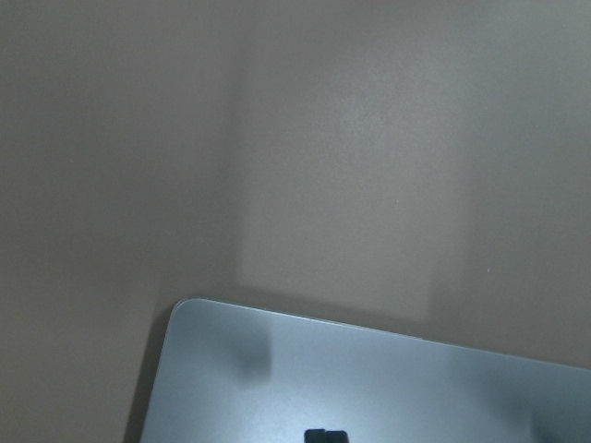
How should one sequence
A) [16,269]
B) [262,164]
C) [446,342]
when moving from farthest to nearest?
[446,342] → [262,164] → [16,269]

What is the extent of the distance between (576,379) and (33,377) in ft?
0.959

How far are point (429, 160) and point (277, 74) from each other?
9.6cm

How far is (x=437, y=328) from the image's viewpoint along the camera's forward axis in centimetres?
23.6

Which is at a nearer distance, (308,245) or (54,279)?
(54,279)

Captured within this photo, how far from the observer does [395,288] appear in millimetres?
230

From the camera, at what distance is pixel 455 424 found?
231 mm

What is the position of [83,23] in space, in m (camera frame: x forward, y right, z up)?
(0.190, -0.094, 0.089)

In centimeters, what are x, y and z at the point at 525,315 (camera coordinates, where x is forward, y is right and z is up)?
(25.5, 13.6, -5.4)

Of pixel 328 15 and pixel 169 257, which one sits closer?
pixel 169 257

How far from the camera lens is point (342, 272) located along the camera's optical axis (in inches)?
8.71

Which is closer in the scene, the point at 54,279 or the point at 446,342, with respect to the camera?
the point at 54,279

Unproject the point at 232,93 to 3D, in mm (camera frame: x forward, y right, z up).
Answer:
(209, -31, 63)

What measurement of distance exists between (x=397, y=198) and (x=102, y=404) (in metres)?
0.173

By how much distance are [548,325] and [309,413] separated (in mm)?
158

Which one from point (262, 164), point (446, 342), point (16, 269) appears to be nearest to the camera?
point (16, 269)

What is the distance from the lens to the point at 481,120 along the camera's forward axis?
0.252 meters

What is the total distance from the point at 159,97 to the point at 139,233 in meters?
0.063

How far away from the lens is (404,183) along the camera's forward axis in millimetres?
234

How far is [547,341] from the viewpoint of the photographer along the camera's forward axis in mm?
258

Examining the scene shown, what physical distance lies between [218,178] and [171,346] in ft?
0.261

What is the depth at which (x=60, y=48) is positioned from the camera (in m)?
0.187

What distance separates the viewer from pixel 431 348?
0.229 m
